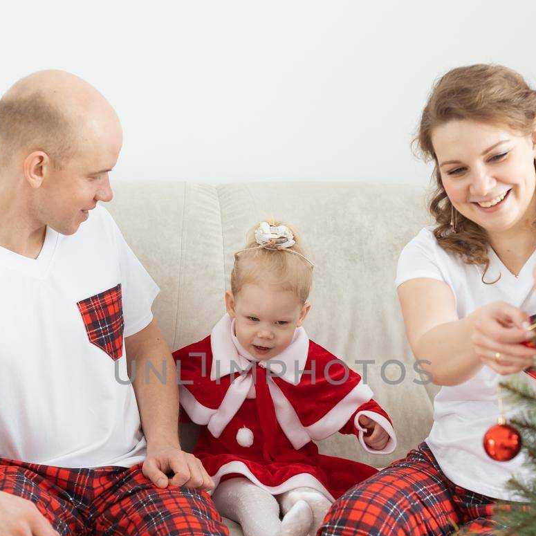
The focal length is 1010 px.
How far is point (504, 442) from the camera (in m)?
1.11
